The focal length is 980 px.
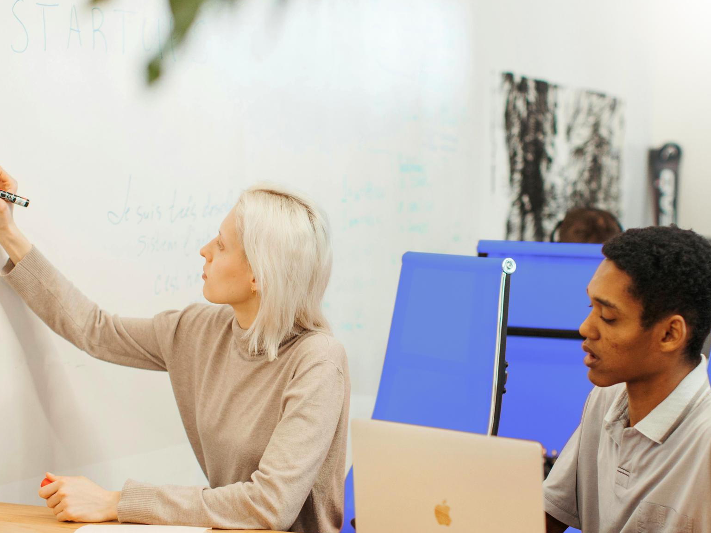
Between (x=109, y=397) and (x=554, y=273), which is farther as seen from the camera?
(x=554, y=273)

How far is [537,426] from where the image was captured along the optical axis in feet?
9.67

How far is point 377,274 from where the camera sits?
3.64 m

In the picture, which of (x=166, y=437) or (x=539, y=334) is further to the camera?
(x=539, y=334)

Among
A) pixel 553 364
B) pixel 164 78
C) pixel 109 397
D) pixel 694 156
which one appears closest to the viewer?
pixel 164 78

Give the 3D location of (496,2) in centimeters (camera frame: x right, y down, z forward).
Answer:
(63, -118, 442)

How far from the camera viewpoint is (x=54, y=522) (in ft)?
5.38

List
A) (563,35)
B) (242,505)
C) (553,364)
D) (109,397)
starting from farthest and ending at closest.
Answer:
(563,35) > (553,364) > (109,397) > (242,505)

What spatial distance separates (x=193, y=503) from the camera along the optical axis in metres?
1.62

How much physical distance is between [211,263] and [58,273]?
0.33m

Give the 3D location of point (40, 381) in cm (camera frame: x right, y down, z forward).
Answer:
(-67, 25, 209)

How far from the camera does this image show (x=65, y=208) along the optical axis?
6.96 feet

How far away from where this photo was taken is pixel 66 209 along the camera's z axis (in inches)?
83.7

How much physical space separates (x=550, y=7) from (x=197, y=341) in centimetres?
351

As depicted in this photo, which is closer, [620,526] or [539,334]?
[620,526]

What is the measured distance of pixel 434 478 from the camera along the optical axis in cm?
128

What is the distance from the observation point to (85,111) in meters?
2.18

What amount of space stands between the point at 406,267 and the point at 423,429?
4.40ft

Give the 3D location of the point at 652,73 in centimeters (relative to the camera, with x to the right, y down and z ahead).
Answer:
(193, -125, 640)

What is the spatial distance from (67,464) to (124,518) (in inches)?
23.6

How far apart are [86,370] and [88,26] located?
2.53 feet

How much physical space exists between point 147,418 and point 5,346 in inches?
21.6

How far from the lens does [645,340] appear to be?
172cm
